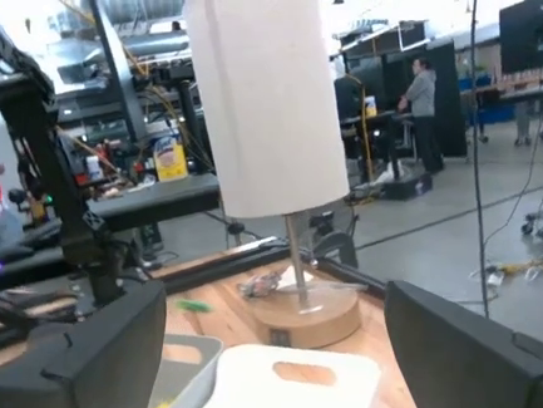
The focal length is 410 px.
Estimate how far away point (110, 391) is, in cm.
7.0
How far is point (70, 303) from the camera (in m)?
0.802
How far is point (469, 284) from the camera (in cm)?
245.7
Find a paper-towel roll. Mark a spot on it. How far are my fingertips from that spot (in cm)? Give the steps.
Where the fingertips would meet: at (278, 298), depth: about 10.9 cm
Paper-towel roll: at (258, 50), depth: about 39.2 cm
Ahead = object depth - fingertip depth = 39.2 - 10.9 = 28.3 cm
Right of the fingertips: about 0.9 cm
Down from the fingertips: about -19.1 cm
Total distance = sqrt(ahead^2 + right^2 + down^2) = sqrt(28.3^2 + 0.9^2 + (-19.1)^2) = 34.2 cm
